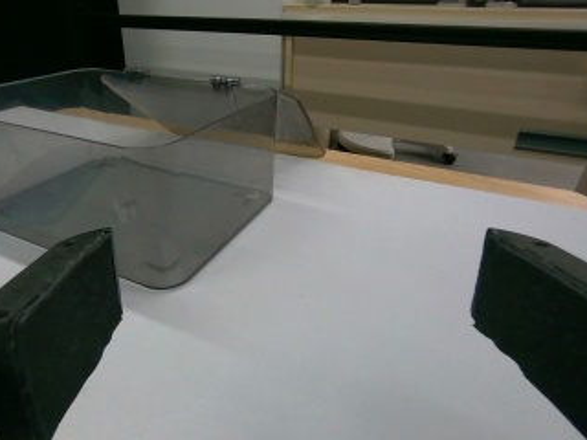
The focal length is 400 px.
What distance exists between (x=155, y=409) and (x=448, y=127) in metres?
1.354

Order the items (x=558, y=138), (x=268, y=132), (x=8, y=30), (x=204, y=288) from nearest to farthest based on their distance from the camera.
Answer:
1. (x=204, y=288)
2. (x=268, y=132)
3. (x=8, y=30)
4. (x=558, y=138)

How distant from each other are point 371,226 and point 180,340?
0.180 m

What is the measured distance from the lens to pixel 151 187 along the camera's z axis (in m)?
0.217

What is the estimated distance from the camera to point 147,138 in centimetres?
42.0

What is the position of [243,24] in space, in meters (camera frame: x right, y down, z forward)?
(-0.147, -0.566, 1.143)

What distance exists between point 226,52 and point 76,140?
1.411 m

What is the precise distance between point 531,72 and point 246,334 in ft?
4.155

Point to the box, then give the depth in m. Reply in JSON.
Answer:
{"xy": [110, 175], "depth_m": 0.217}

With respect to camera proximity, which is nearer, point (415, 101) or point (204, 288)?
point (204, 288)

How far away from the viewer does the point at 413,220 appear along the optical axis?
1.120 ft

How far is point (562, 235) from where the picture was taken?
0.331m

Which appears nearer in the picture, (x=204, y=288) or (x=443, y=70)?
(x=204, y=288)

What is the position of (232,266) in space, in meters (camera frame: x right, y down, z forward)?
(-0.043, 0.033, 0.277)

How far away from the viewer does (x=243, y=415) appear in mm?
181

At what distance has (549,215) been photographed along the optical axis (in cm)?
35.8

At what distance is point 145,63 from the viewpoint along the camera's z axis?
5.445ft

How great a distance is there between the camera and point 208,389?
191 millimetres
